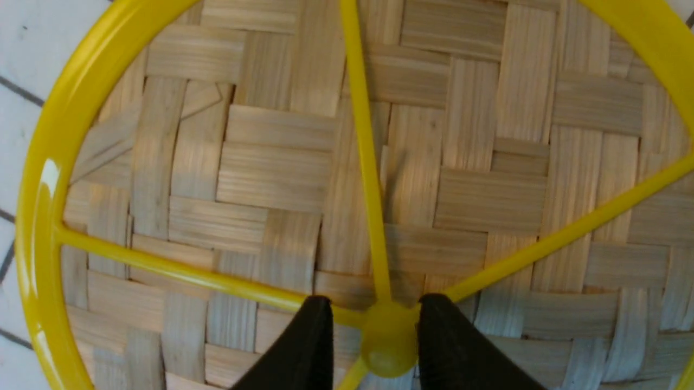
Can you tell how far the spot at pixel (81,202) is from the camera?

14 centimeters or so.

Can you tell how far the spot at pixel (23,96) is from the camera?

15 centimeters or so.

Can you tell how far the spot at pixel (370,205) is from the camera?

13 centimeters or so.

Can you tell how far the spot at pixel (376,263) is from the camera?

13 centimeters or so.

